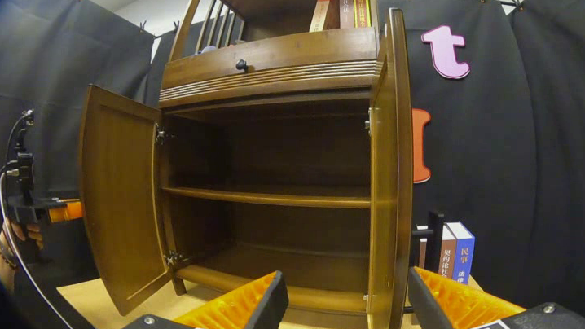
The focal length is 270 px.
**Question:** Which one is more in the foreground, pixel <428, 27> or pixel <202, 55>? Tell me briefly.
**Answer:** Pixel <202, 55> is closer.

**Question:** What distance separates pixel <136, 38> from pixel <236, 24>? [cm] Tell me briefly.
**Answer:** Somewhere around 68.4 centimetres.

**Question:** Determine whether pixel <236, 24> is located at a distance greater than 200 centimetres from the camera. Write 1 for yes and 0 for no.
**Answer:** 0

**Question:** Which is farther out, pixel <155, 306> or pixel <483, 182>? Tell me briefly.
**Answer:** Pixel <483, 182> is further away.

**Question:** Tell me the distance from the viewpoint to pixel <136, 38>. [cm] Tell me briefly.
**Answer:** It's 105.8 centimetres away.

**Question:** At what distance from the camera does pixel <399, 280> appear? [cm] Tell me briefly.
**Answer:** Pixel <399, 280> sits about 14.4 centimetres away.

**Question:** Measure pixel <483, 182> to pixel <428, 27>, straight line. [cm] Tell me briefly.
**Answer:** Best guess: 68.8 centimetres.

